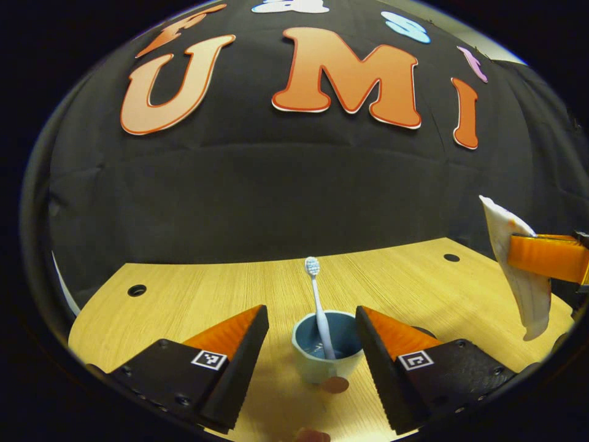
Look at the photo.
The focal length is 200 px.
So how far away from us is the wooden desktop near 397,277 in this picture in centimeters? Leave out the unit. 38.2
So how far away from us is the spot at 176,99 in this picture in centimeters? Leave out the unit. 28.5
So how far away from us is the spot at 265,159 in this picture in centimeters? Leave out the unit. 38.2
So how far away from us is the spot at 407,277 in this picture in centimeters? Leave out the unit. 37.5
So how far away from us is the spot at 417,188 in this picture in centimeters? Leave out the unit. 46.8
